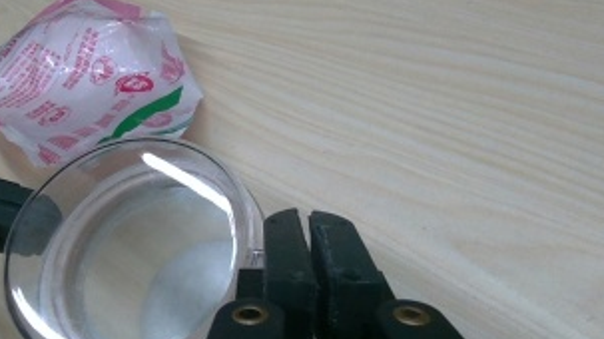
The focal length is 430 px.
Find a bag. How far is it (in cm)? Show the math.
Pixel: (82, 76)
Edges: (19, 146), (170, 26)
Size in pixels = sqrt((170 - 19)^2 + (146 - 26)^2) = 193 px
Physical size ≈ 12.3 cm
Depth = focal length * physical size / size in pixels = 430 * 12.3 / 193 = 27.4 cm
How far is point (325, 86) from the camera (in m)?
0.28
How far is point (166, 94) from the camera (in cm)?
25.2
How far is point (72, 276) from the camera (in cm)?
13.9
